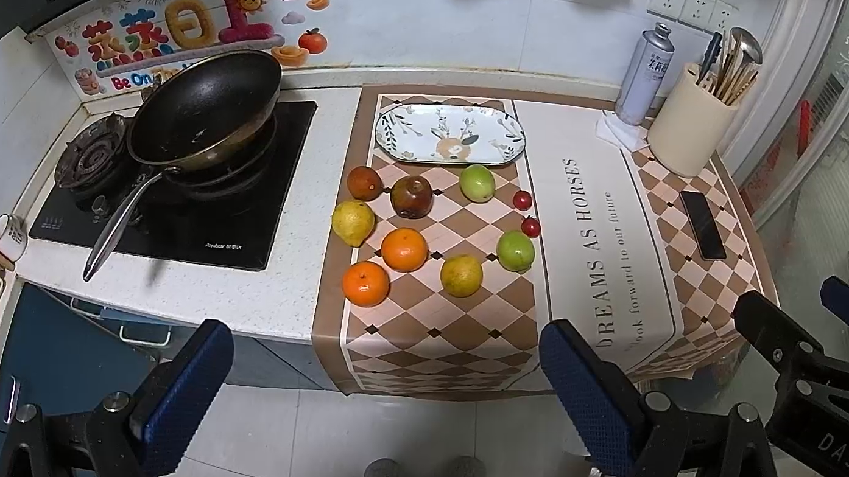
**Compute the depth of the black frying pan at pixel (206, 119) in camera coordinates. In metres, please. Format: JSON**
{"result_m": 0.678}

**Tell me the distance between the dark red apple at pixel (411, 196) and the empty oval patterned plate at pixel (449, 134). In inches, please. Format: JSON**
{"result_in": 7.9}

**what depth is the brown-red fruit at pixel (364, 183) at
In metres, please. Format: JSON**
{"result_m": 0.584}

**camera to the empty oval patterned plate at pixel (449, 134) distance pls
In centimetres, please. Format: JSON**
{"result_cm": 68.7}

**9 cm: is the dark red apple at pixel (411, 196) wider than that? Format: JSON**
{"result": false}

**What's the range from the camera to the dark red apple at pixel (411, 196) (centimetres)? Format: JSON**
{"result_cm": 55.4}

